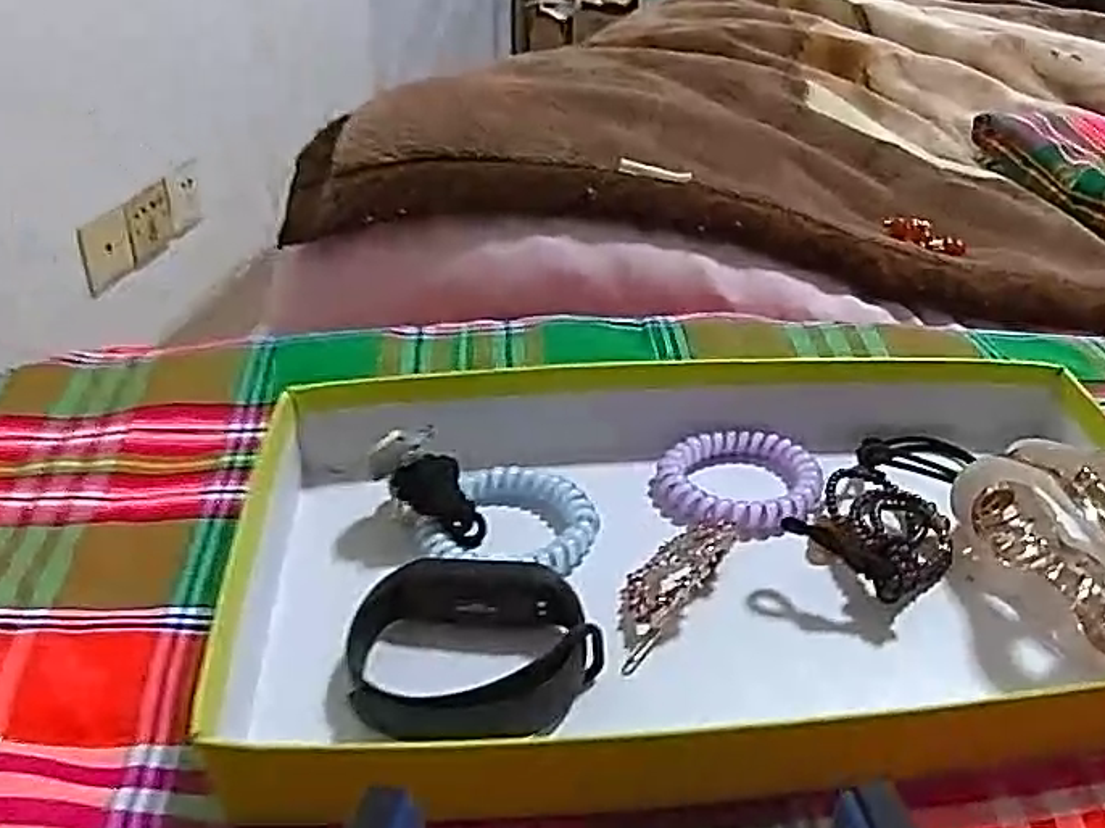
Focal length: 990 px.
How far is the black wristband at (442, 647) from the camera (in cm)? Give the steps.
Real size ≈ 7.0 cm
Opposite edges: (345, 651), (601, 643)
Size in the image = √((601 − 345)² + (651 − 643)²) = 256 px
Distance = focal length × real size / size in the image = 990 × 7.0 / 256 = 27.1 cm
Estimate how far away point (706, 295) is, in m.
0.506
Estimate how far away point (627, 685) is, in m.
0.261
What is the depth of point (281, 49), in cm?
133.0
